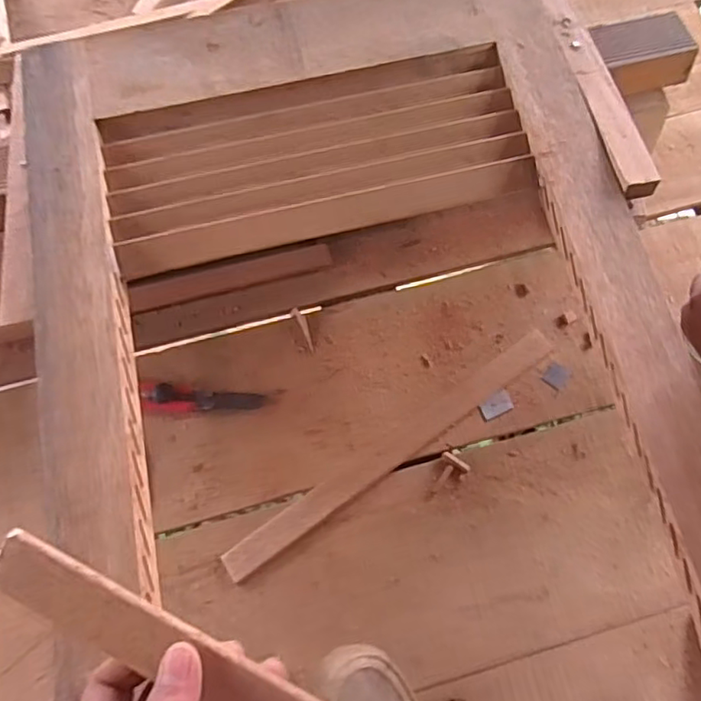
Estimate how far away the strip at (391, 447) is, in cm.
61.4
